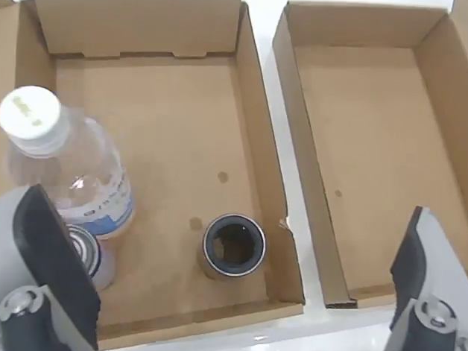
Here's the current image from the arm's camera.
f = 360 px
Q: Before I pick it up, is the cylinder at (234, 241) wider than 2 centimeters?
A: Yes.
Q: depth from camera for the cylinder at (234, 241)
Answer in cm.
A: That's 30.6 centimeters.
